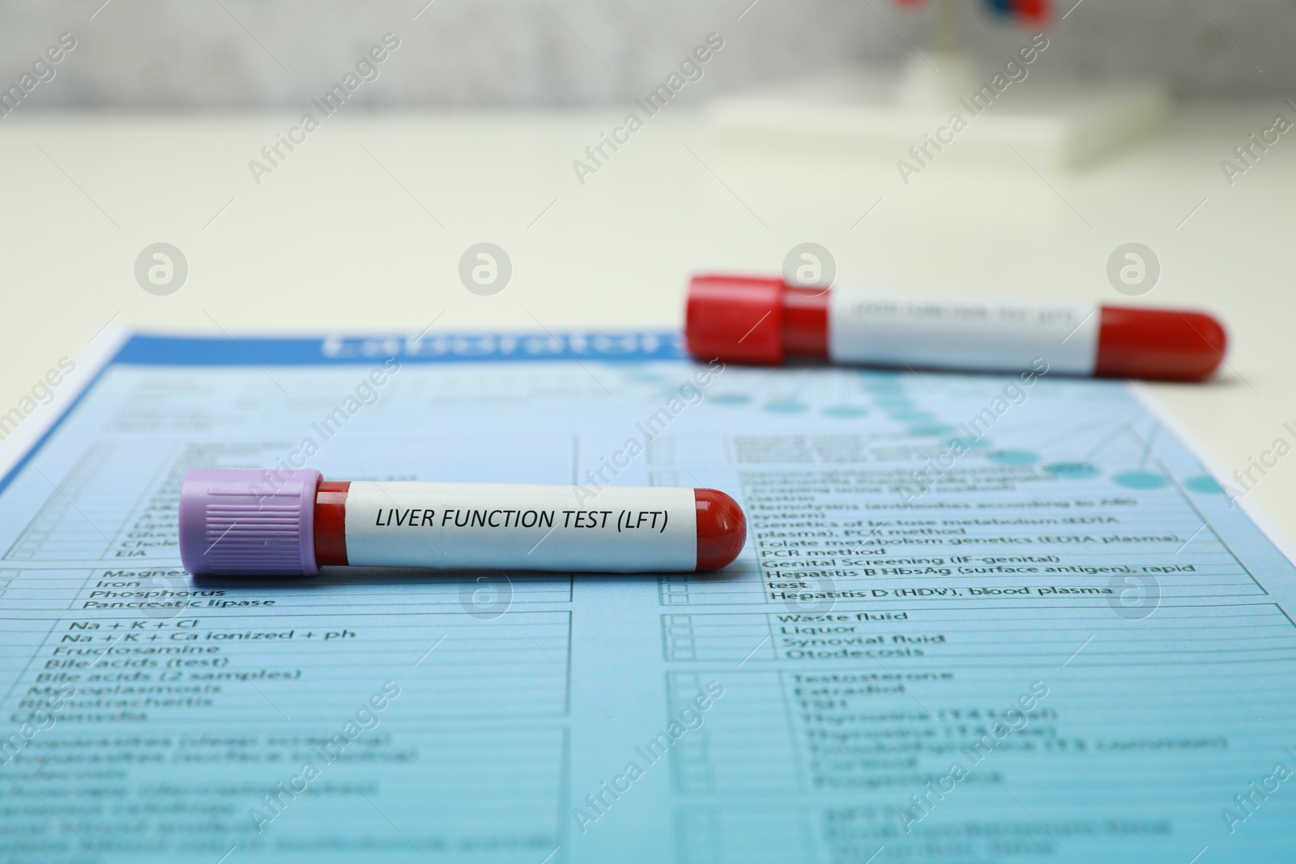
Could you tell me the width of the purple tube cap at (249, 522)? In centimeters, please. About 1.6 cm across.
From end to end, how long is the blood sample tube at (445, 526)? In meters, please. Maybe 0.083 m.
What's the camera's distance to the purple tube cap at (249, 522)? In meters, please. Estimated at 0.255 m.
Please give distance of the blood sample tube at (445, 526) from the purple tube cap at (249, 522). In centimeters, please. Looks like 2.9 cm.
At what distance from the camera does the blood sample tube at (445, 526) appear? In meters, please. Roughly 0.256 m from the viewpoint.
